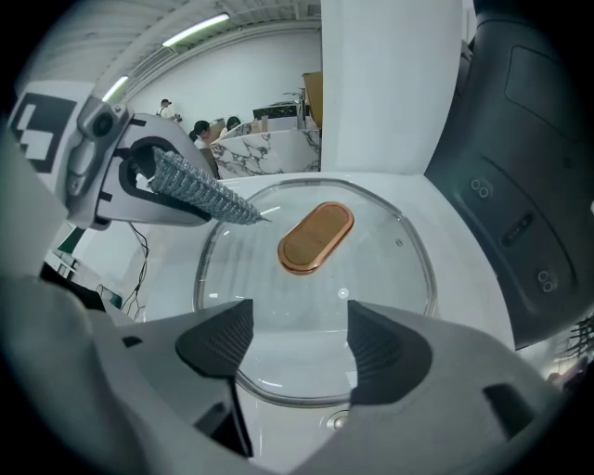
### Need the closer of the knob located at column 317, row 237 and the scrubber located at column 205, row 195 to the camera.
The scrubber.

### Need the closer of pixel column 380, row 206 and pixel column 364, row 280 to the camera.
Pixel column 364, row 280.

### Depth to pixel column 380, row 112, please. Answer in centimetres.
18.3 centimetres.

